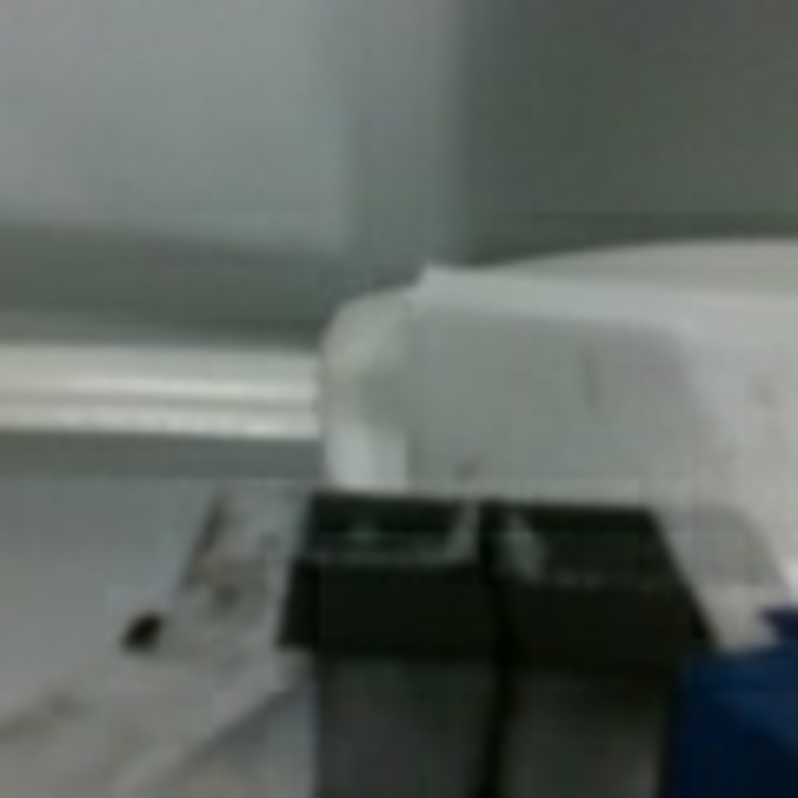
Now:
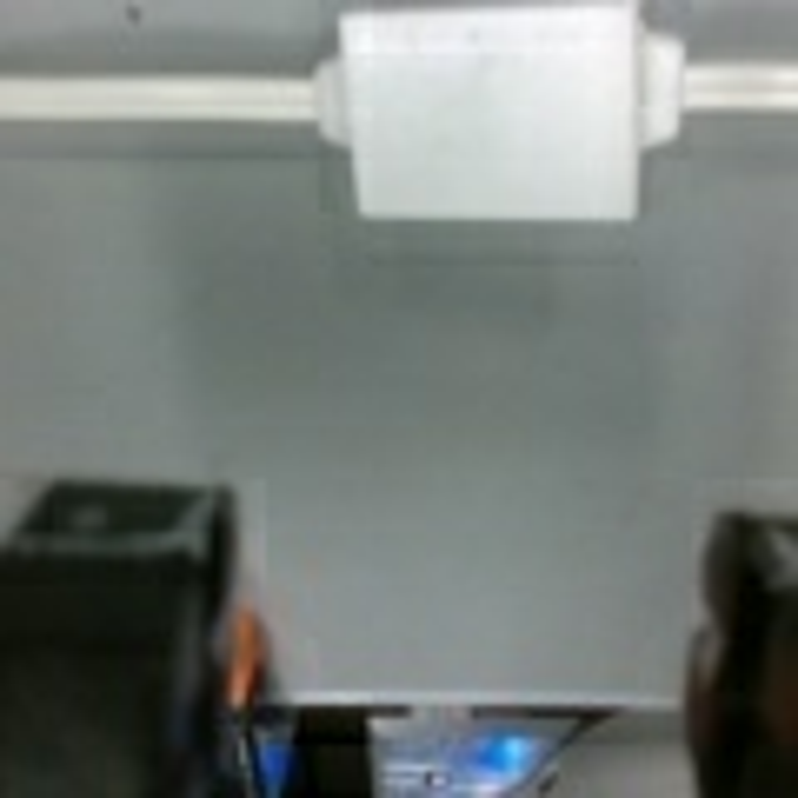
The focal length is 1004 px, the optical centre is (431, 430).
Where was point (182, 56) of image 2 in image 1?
[37, 268]
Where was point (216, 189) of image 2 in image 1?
[110, 502]
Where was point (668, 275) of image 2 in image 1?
out of view
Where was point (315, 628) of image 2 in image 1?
out of view
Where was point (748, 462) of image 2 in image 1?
out of view
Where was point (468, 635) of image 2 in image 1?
out of view
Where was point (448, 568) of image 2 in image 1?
out of view
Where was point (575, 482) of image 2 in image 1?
out of view
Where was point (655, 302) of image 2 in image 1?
out of view
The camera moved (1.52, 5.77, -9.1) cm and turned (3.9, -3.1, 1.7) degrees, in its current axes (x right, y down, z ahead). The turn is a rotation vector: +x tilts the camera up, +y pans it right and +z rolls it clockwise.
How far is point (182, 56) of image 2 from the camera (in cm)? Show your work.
In image 1: (37, 268)
Lens distortion: small
Without the rotation = (37, 268) rotated by (-3.9, 3.1, -1.7) degrees = (98, 351)
Parallax in y = 351 − 56 = 295 px
Pixels from centre = 351 − 430 = -79 px
Depth = (focal length × move down − pixels from centre × move ahead) / parallax = (1004 × 5.77 − (-79) × (-9.1)) / 295 = (5793.08 − 718.9) / 295 = 5074.18 / 295 = 17.2 cm
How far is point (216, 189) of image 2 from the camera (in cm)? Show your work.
In image 1: (110, 502)
Lens distortion: small
Without the rotation = (110, 502) rotated by (-3.9, 3.1, -1.7) degrees = (170, 578)
Parallax in y = 578 − 189 = 389 px
Pixels from centre = 578 − 430 = 148 px
Depth = (focal length × move down − pixels from centre × move ahead) / parallax = (1004 × 5.77 − 148 × (-9.1)) / 389 = (5793.08 − (-1346.8)) / 389 = 7139.88 / 389 = 18.4 cm
